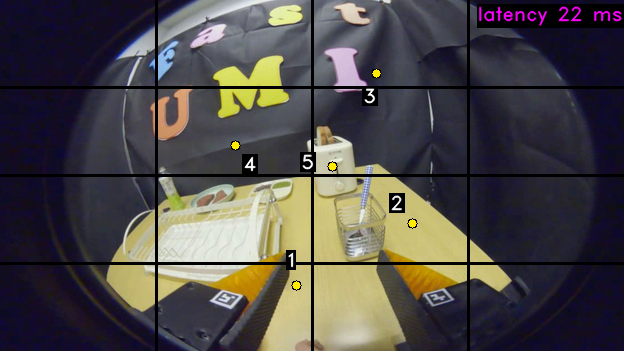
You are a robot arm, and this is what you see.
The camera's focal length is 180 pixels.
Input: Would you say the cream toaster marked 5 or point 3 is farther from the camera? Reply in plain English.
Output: Point 3, it's more distant.
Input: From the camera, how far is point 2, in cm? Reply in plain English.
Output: Its depth is about 32.3 cm.
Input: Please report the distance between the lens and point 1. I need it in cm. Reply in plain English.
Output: It's 23.5 cm away.
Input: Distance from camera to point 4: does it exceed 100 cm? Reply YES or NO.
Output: NO
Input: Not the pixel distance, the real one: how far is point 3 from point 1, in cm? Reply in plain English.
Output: About 97.4 cm apart.
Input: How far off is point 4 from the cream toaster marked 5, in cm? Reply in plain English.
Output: 52.4 cm
